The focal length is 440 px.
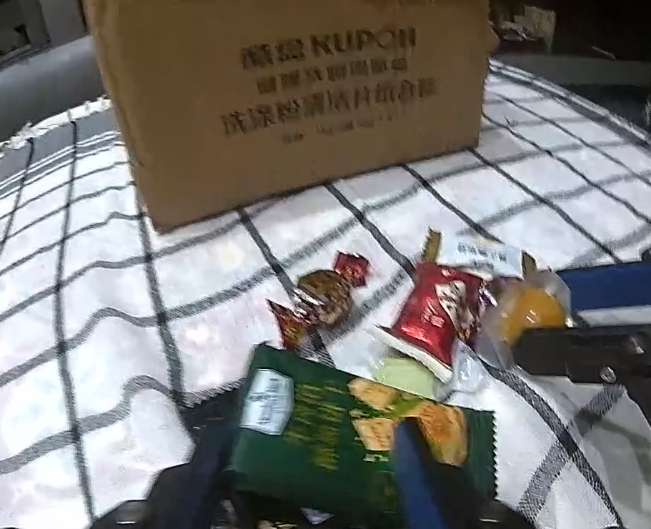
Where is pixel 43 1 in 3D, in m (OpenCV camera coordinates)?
(-0.912, -0.921, 1.050)

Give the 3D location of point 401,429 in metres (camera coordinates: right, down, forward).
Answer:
(0.021, 0.044, 0.112)

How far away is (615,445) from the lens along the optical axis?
125 mm

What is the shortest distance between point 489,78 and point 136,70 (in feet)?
1.33

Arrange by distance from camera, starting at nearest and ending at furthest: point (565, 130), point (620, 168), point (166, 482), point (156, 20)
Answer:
point (166, 482)
point (156, 20)
point (620, 168)
point (565, 130)

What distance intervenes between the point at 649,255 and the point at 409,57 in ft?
0.56

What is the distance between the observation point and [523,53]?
6.852ft

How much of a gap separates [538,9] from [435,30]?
2615 millimetres

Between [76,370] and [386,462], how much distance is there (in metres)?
0.14

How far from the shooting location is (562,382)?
149 millimetres

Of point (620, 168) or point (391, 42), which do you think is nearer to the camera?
point (391, 42)

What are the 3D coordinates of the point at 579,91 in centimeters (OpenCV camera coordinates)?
(168.1, -119.7, 241.8)

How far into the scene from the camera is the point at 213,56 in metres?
0.20

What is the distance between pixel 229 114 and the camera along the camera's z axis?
21.7 cm

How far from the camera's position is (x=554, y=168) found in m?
0.28

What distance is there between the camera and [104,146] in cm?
38.4

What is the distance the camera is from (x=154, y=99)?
195mm

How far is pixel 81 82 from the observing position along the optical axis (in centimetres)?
56.1

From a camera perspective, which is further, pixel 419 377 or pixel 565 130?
pixel 565 130

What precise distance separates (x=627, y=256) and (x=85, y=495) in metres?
0.28

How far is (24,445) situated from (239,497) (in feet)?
0.35

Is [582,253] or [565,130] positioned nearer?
[582,253]

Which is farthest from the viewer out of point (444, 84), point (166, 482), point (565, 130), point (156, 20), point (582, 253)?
point (565, 130)
